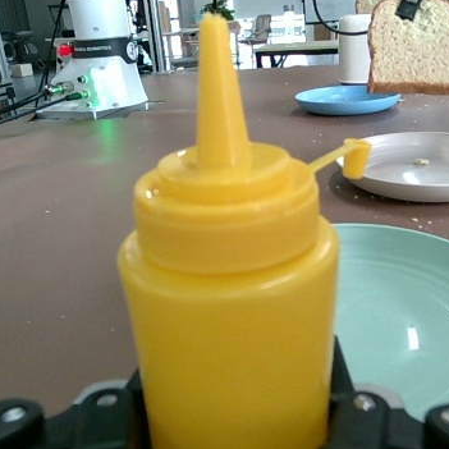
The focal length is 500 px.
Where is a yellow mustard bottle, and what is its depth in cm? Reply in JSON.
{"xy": [228, 260], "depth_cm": 8.6}
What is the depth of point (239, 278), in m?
0.088
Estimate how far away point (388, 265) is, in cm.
34.4
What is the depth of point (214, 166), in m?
0.090
